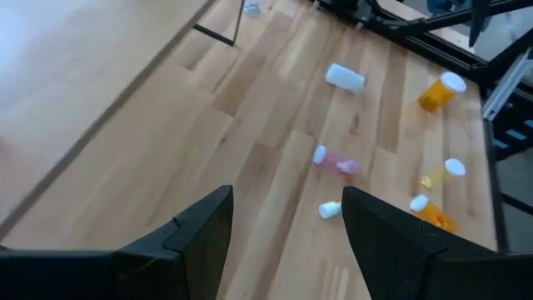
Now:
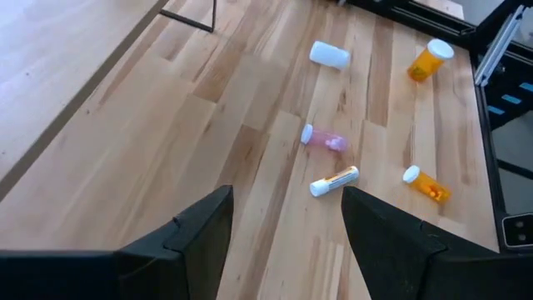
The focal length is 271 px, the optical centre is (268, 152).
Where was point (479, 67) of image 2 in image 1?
[487, 101]
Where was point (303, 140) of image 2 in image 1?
[315, 161]
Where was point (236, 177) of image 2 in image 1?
[247, 192]
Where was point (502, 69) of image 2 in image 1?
[509, 105]
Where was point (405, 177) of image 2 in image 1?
[412, 206]
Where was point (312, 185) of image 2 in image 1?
[322, 207]
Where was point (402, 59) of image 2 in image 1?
[414, 87]
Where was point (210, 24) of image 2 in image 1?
[231, 37]
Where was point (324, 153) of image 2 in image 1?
[335, 175]
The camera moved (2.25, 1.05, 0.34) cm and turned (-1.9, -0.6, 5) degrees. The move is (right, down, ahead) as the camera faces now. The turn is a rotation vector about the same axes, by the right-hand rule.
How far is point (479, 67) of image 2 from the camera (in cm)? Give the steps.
In image 1: (487, 101)
Lens distortion: small
With the camera's turn undone = (487, 101) rotated by (1.9, 0.6, -5) degrees = (488, 72)
Disparity in x = 488 - 479 = 9 px, too small to triangulate
Estimated depth ≈ 55.7 cm
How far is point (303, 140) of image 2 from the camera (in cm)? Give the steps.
In image 1: (315, 161)
Lens distortion: small
With the camera's turn undone = (315, 161) rotated by (1.9, 0.6, -5) degrees = (318, 148)
Disparity in x = 318 - 303 = 15 px
Pixels from centre = 318 - 268 = 50 px
Depth = (focal length · move right - pixels from centre · move ahead) / disparity = (271 · 2.25 - 50 · 0.34) / 15 = (609.75 - 17) / 15 = 592.75 / 15 = 39.5 cm
